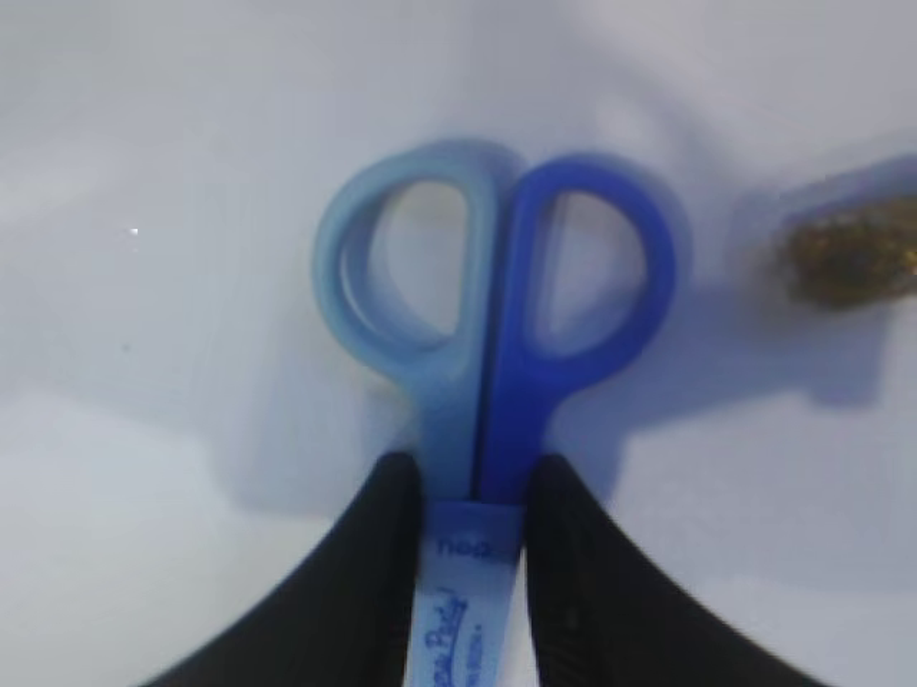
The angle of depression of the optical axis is 69 degrees.
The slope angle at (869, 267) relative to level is 10 degrees.
